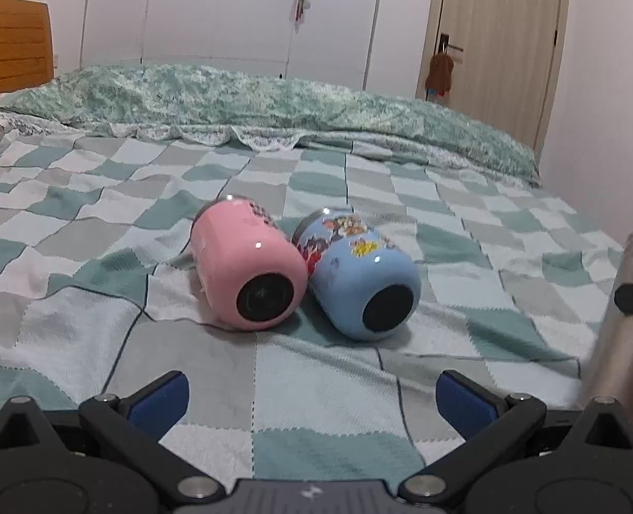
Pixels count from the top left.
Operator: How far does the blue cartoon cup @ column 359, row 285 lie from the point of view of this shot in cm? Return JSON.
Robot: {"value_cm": 28.9}
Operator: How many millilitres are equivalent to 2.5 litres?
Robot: 2,500 millilitres
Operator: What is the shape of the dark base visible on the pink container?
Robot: The dark base of the pink container is round.
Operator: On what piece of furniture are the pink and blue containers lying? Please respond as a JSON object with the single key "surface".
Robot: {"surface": "bed"}
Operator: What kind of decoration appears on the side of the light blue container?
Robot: Colourful cartoon-style pictures
